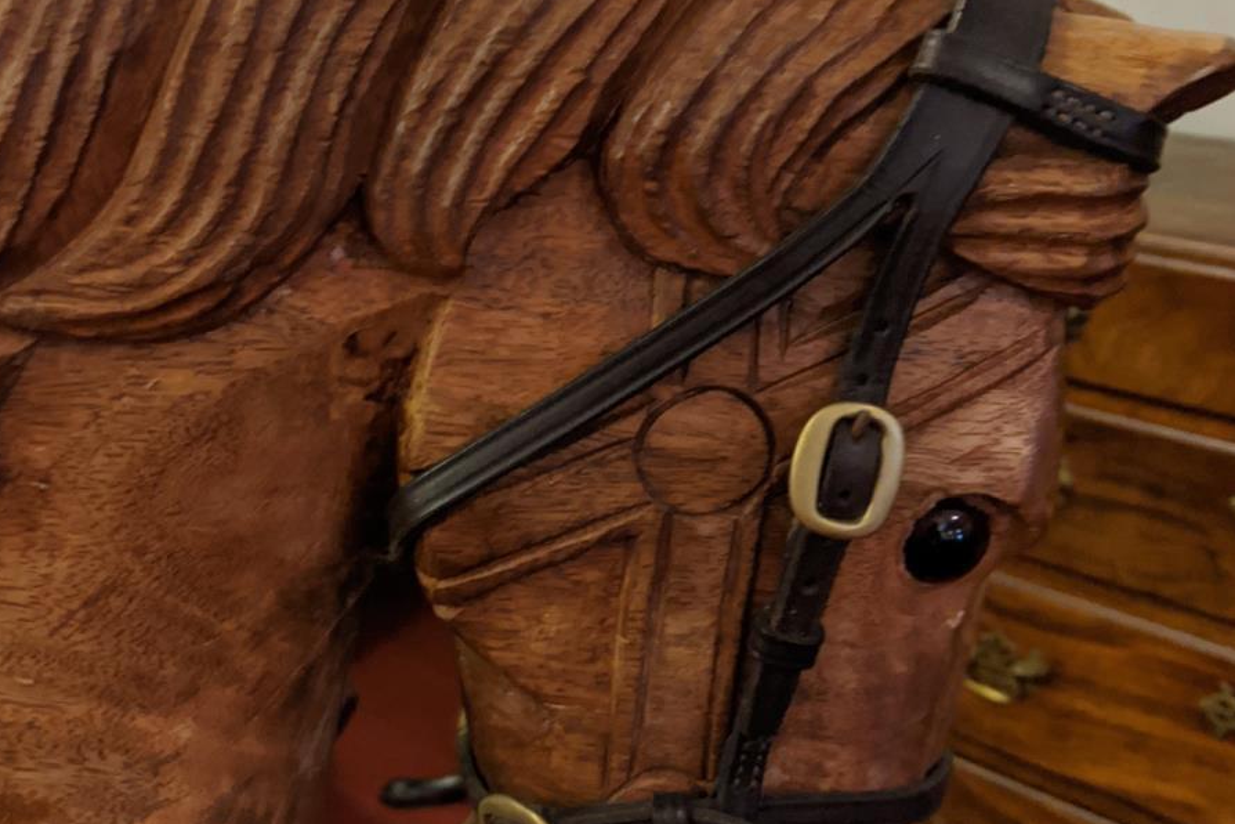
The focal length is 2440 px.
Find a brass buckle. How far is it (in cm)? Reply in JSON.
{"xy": [815, 463], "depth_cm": 54.5}
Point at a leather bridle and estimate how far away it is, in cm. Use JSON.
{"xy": [821, 456], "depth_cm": 54.5}
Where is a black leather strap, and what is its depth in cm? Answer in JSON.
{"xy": [870, 372], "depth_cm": 54.4}
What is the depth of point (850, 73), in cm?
52.5
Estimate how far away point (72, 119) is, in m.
0.508
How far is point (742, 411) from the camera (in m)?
0.554
